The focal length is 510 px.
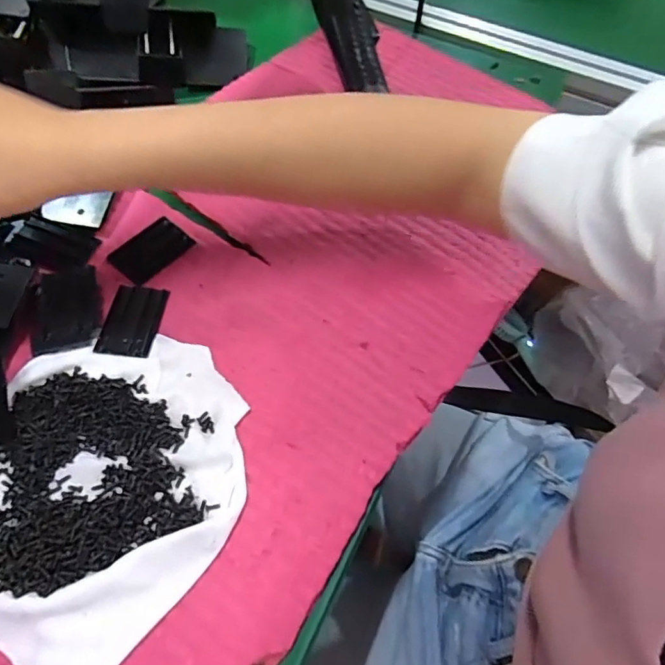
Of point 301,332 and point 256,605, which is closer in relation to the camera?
point 256,605

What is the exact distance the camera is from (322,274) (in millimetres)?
372

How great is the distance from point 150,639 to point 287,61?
1.577 ft

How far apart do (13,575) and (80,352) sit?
0.13 m

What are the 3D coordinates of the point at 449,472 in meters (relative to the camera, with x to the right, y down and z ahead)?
(0.113, 0.135, 0.506)

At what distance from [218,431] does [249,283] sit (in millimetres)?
112

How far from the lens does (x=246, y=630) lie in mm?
262

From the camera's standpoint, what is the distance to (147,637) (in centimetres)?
25.5

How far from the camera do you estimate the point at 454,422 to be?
0.54 m

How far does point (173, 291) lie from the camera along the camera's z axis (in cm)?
35.6

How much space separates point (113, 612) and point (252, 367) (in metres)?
0.15

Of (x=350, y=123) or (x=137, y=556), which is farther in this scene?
(x=350, y=123)

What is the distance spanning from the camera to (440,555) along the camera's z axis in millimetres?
457

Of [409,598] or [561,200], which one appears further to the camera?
[409,598]

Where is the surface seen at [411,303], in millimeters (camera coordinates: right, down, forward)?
(55, -20, 363)

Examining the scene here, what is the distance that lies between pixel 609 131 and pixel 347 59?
25.1cm

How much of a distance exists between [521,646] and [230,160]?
36.4cm

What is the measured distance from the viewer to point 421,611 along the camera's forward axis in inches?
17.41

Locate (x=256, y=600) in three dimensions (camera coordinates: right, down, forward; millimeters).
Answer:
(-40, 139, 268)

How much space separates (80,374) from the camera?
31.6cm

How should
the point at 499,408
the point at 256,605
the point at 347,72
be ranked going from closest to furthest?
the point at 256,605 < the point at 347,72 < the point at 499,408

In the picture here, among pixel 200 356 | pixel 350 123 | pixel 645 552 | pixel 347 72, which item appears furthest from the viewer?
pixel 347 72

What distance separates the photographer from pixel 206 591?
26.8cm
